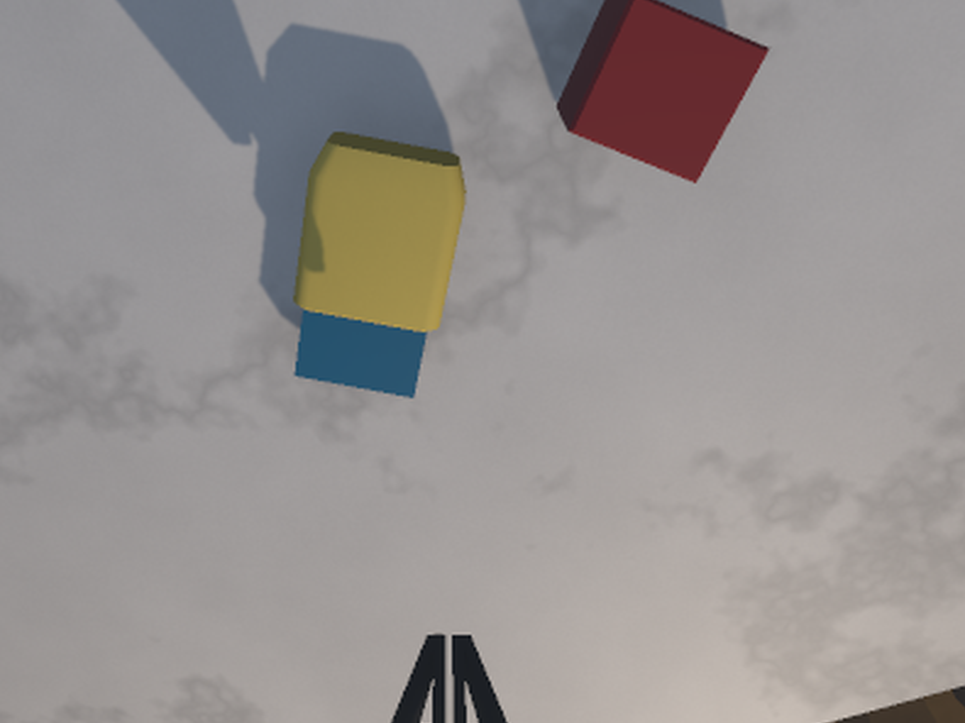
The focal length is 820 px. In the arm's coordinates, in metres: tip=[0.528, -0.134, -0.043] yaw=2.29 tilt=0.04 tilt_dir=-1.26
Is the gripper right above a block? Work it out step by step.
Block: at (658, 84)
Spot straight below the gripper: (455, 474)
Gap right in the picture ≈ 0.030 m
Gap up in the picture ≈ 0.086 m
Picture right, in the arm's axes = (cos(yaw), sin(yaw)) = (cos(2.29), sin(2.29)) = (-0.659, 0.752)
Picture up, in the arm's axes = (-sin(yaw), cos(yaw)) = (-0.752, -0.659)
Move = gap right · picture right + gap up · picture up = 0.030 · (-0.659, 0.752) + 0.086 · (-0.752, -0.659) = (-0.084, -0.034) m
New position = tip + move = (0.528, -0.134) + (-0.084, -0.034) = (0.444, -0.168) m
Distance to move = √((-0.084)² + (-0.034)²) = 0.091 m
Lined up (within 0.02 m)? 0.091 ≥ 0.02, so no
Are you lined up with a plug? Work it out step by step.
Plug: at (375, 260)
Spot straight below the gripper: (455, 474)
Gap right in the picture ≈ -0.014 m
Gap up in the picture ≈ 0.054 m
Picture right, in the arm's axes = (cos(yaw), sin(yaw)) = (cos(2.29), sin(2.29)) = (-0.659, 0.752)
Picture up, in the arm's axes = (-sin(yaw), cos(yaw)) = (-0.752, -0.659)
Move = gap right · picture right + gap up · picture up = -0.014 · (-0.659, 0.752) + 0.054 · (-0.752, -0.659) = (-0.031, -0.046) m
New position = tip + move = (0.528, -0.134) + (-0.031, -0.046) = (0.497, -0.180) m
Distance to move = √((-0.031)² + (-0.046)²) = 0.055 m
Lined up (within 0.02 m)? 0.055 ≥ 0.02, so no
